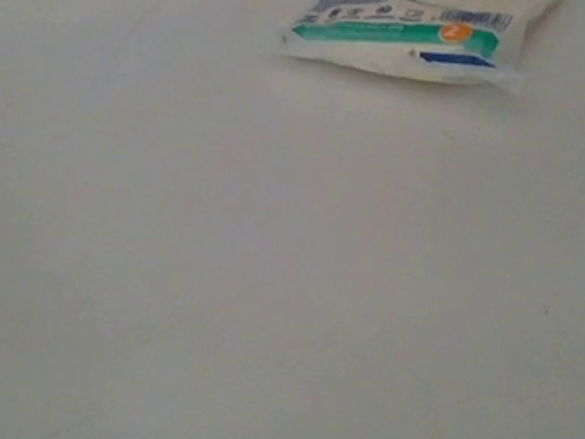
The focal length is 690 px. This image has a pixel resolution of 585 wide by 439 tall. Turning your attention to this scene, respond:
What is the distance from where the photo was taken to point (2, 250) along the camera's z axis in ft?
0.71

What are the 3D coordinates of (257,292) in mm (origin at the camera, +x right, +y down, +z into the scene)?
(-10, 20, 192)

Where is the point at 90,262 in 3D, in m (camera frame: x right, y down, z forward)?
(-0.061, 0.013, 0.208)

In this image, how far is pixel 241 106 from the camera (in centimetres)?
24.2

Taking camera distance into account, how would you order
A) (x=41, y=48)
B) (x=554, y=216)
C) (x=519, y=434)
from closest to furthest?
(x=519, y=434)
(x=554, y=216)
(x=41, y=48)

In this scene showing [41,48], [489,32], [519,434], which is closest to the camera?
[519,434]

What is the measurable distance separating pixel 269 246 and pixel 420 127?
65 millimetres

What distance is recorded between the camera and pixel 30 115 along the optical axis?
257 millimetres

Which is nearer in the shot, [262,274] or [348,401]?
[348,401]

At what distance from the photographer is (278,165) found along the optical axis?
0.726 feet

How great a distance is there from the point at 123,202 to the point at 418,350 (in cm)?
10.5

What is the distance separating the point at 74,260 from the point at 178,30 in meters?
0.11

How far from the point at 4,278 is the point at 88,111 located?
2.88 inches

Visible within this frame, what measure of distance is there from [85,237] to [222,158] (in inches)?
1.98

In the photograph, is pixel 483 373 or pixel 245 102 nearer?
pixel 483 373

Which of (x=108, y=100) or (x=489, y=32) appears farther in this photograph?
(x=108, y=100)

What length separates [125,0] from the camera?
0.30 metres

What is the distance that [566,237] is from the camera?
18.8cm

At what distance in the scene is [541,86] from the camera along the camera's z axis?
0.23m

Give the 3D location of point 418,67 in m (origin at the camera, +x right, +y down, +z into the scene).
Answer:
(0.041, -0.049, 0.223)

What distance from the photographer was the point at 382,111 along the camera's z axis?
230 mm

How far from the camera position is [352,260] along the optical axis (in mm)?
194

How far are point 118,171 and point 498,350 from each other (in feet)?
0.44
